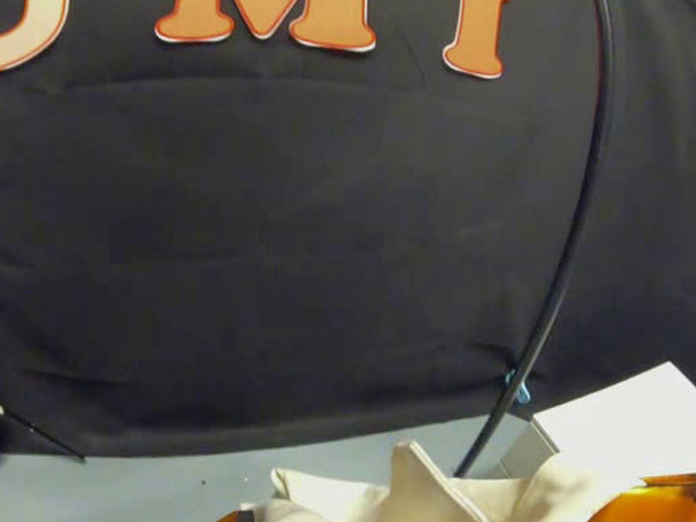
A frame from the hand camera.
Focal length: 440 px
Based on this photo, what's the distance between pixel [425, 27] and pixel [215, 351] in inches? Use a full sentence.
The distance separating pixel [425, 27] and pixel [215, 351] is roughly 33.0 inches.
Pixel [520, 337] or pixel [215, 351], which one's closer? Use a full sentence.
Of pixel [215, 351] and pixel [520, 337], the lower depth value goes to pixel [215, 351].
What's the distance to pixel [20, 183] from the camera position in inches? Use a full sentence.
The camera is separated from pixel [20, 183] by 20.9 inches.
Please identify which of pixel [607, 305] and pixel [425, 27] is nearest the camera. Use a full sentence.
Comparing pixel [607, 305] and pixel [425, 27], the smaller distance from the camera belongs to pixel [425, 27].
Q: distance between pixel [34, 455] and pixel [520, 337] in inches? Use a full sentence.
The distance separating pixel [34, 455] and pixel [520, 337] is roughly 52.0 inches.
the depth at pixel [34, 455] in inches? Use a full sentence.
Pixel [34, 455] lies at roughly 30.3 inches from the camera.
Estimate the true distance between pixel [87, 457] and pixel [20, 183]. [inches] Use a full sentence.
From pixel [87, 457] to pixel [20, 183] it is 30.8 inches.
